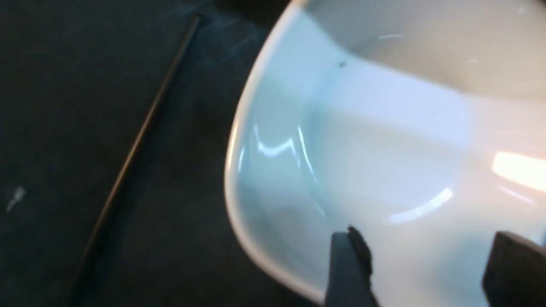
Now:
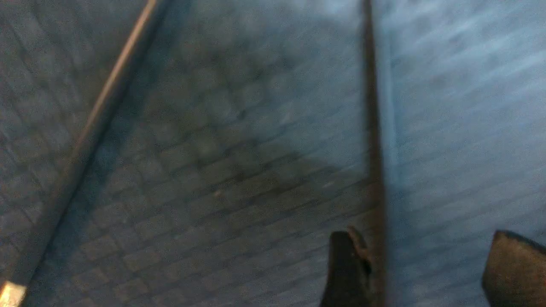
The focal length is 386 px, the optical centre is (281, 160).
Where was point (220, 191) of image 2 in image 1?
out of view
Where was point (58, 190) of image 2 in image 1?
out of view
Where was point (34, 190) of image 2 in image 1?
out of view
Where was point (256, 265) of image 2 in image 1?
out of view
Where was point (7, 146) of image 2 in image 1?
out of view
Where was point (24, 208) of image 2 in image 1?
out of view
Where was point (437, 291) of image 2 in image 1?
out of view
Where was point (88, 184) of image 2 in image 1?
out of view
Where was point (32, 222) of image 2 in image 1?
out of view
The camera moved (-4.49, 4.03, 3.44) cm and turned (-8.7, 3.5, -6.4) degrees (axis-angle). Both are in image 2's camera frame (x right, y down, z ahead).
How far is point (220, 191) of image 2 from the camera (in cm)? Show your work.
Match in image 1: out of view, so can't triangulate
Depth: about 15.0 cm
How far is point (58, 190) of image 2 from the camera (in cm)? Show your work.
Match in image 1: out of view, so can't triangulate
Depth: about 14.0 cm
